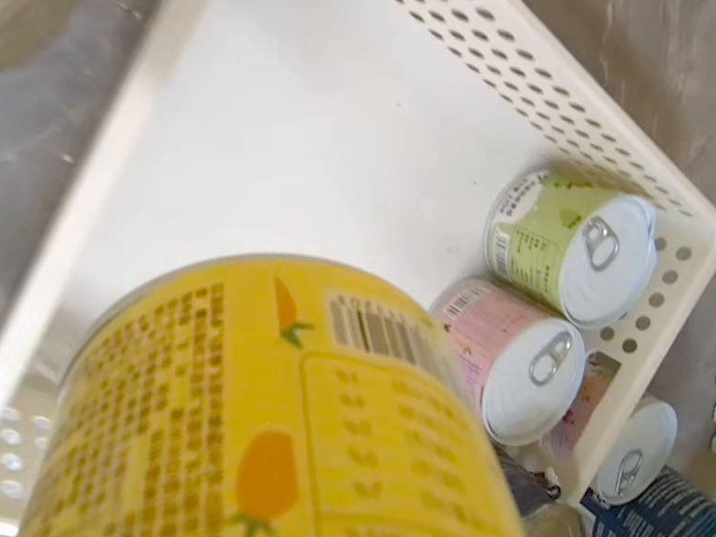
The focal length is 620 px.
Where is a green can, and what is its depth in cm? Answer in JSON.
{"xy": [566, 234], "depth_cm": 33.7}
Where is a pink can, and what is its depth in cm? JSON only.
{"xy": [523, 350], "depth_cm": 34.6}
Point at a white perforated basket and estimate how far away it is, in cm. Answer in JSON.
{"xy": [349, 84], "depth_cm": 31.7}
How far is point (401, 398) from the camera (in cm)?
7.6
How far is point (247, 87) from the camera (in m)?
0.295
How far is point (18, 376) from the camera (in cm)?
20.9
